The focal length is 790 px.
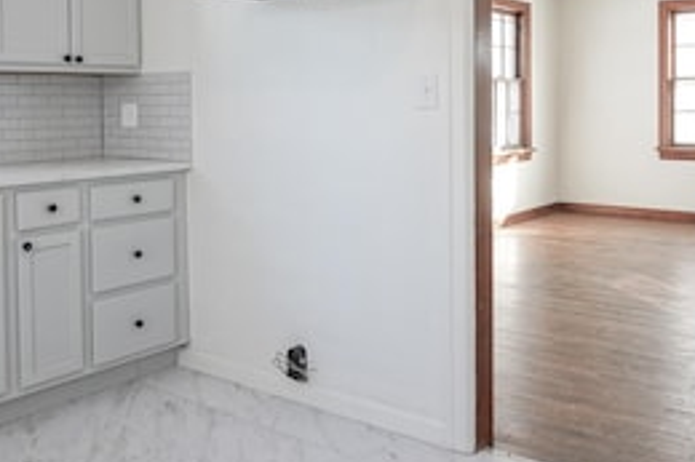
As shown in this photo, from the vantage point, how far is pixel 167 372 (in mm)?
3825

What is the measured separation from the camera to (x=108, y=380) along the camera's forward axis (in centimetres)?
360

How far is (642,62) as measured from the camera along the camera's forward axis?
804cm

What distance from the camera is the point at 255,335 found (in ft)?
11.8

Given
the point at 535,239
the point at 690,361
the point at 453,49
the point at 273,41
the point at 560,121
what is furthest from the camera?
the point at 560,121

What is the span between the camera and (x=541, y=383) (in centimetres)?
362

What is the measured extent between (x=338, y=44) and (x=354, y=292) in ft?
3.26

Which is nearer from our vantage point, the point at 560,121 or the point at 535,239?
the point at 535,239

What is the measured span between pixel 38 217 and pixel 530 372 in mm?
2259

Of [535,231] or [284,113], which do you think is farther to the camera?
[535,231]

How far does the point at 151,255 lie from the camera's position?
3612 mm

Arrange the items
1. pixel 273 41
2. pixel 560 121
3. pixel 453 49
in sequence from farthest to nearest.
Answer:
pixel 560 121, pixel 273 41, pixel 453 49

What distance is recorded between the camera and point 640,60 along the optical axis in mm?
8045

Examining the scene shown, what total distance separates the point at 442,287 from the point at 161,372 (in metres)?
1.56

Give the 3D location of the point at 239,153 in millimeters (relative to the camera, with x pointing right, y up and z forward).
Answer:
(-486, 360, 3519)

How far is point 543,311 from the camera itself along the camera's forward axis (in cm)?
479

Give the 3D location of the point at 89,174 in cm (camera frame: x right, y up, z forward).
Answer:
(-109, 25, 332)

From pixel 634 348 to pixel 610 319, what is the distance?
1.77 ft

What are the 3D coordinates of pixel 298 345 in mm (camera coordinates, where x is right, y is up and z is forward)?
(-207, -459, 3406)

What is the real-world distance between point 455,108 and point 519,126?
5.53 metres

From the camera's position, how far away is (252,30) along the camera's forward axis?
132 inches

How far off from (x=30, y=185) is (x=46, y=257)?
305mm
